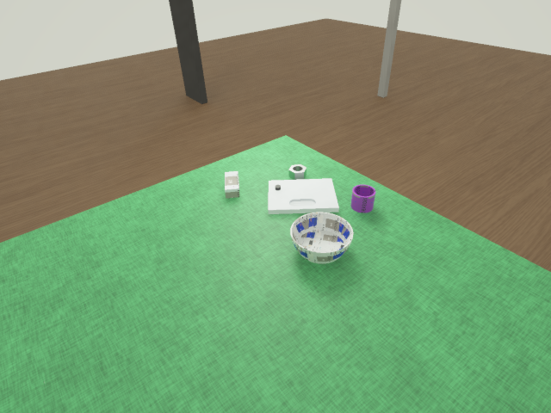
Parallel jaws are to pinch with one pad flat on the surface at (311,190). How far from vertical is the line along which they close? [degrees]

0 deg

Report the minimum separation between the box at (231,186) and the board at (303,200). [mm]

66mm

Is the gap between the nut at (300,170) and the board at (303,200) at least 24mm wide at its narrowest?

No

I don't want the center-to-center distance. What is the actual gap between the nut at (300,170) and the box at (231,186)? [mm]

124mm

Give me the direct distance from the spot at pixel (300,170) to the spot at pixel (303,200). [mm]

106mm

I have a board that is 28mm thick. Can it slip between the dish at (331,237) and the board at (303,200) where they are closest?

Yes

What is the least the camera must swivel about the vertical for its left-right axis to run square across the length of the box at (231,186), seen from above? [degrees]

5 deg

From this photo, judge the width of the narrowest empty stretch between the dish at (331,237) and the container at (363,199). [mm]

84mm

